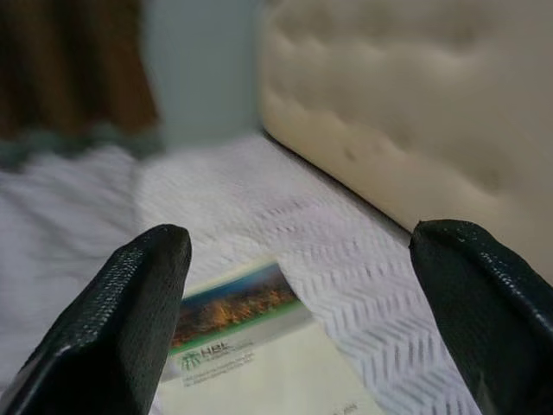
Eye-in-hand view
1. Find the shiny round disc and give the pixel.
I don't see a shiny round disc.
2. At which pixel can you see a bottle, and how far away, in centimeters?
I can't find the bottle in this picture.
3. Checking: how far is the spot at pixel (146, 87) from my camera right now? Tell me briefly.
The z-distance from the camera to the spot at pixel (146, 87) is 92.2 centimeters.
